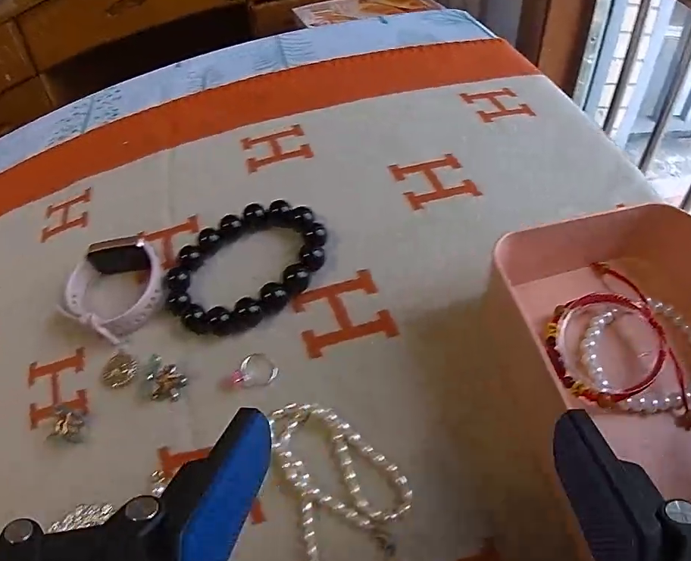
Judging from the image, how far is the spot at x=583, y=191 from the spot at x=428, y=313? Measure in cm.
Straight line: 14.3 cm.
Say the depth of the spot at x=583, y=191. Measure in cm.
It's 27.4 cm away.
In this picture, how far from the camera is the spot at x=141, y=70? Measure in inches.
Depth: 35.9 in.
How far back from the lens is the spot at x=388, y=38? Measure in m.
0.421 m from the camera.
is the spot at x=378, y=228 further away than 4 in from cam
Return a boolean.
True
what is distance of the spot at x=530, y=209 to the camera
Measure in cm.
The spot at x=530, y=209 sits about 26.7 cm away.
